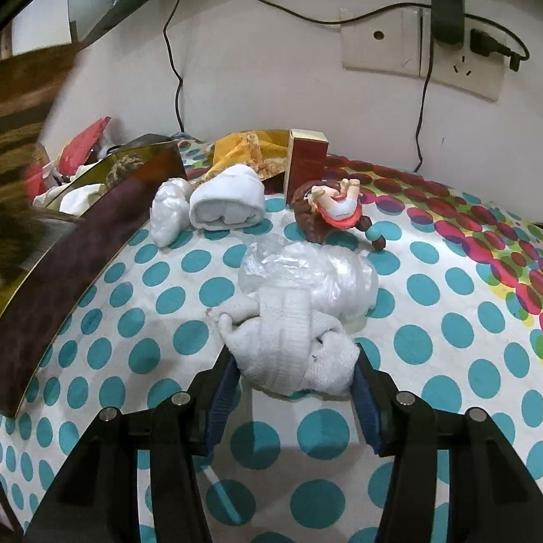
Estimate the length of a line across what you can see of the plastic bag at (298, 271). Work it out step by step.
Physical size ≈ 7.0 cm
Opposite edges: (244, 256), (376, 293)
Size in the image = sqrt((376 - 244)^2 + (293 - 256)^2) = 137 px
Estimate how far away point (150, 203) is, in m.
0.232
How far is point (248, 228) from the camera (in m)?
0.208
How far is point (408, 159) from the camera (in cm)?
25.3
